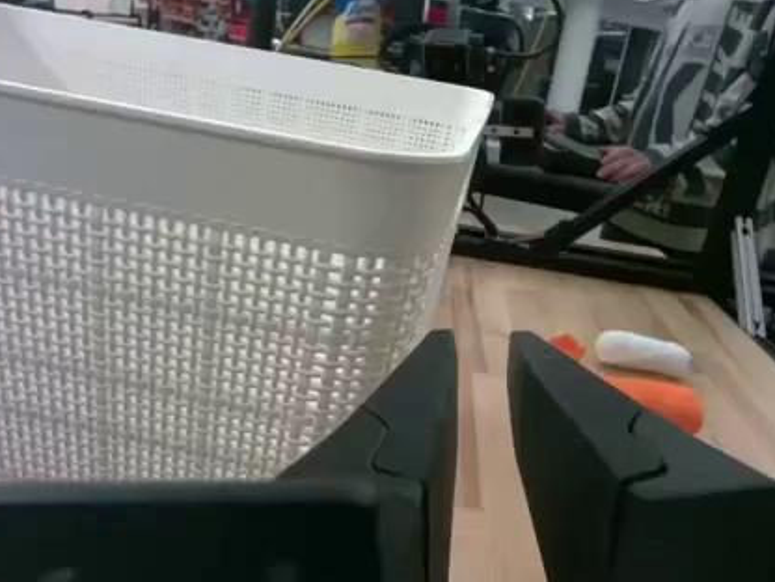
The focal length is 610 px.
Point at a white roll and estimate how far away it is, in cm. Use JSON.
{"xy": [625, 349], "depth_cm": 61.7}
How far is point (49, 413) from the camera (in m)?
0.18
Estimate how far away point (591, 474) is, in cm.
6.6
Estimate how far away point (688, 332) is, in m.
0.75
